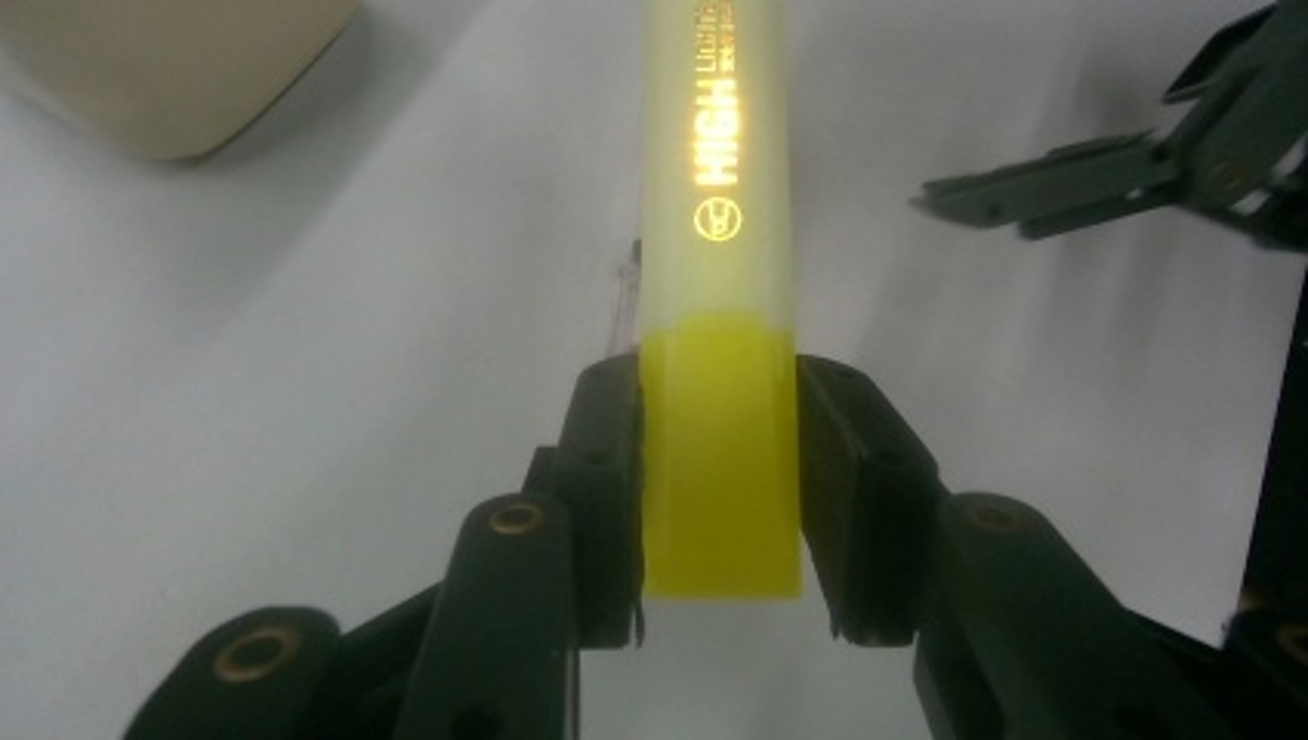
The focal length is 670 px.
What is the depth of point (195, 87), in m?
0.148
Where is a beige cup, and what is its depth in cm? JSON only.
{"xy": [161, 72], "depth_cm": 13.9}
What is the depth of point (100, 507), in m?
0.142
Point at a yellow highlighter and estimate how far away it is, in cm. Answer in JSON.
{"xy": [714, 198], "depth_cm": 9.0}
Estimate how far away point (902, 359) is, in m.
0.181
